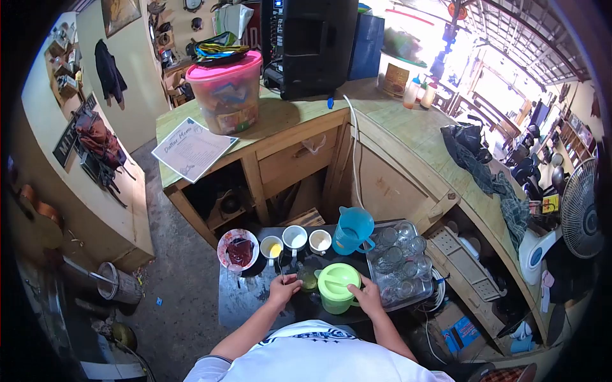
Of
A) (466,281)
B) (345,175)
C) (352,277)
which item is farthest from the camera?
(345,175)

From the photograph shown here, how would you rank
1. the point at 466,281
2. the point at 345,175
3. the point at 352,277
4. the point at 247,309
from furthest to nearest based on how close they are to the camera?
1. the point at 345,175
2. the point at 466,281
3. the point at 247,309
4. the point at 352,277

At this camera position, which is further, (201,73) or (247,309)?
(247,309)

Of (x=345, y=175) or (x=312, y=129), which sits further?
(x=345, y=175)

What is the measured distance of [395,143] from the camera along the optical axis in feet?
2.281

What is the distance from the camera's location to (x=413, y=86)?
0.777m

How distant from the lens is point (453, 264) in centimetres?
69.8

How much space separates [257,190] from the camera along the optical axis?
31.40 inches

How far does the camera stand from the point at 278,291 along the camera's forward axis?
47.1 cm

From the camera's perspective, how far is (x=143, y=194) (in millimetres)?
1602

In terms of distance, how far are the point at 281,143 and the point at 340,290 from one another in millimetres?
523

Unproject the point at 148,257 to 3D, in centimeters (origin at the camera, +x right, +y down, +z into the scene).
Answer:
(-157.1, 69.6, 132.7)

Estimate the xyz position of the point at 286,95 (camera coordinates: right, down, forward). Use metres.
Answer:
(-0.099, -0.382, 0.766)

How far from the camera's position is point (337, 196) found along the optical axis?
1280 mm

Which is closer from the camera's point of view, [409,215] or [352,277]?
[352,277]

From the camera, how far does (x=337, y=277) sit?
0.468 m

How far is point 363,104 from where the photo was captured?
32.28 inches

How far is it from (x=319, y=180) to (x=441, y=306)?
1.293m

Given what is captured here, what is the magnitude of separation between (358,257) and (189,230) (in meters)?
1.557

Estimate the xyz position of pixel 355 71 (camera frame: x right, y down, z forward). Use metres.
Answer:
(0.264, -0.670, 0.989)

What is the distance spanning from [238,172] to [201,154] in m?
0.310

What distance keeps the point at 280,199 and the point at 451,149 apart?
2.921 feet

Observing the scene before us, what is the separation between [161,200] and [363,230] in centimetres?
209.6
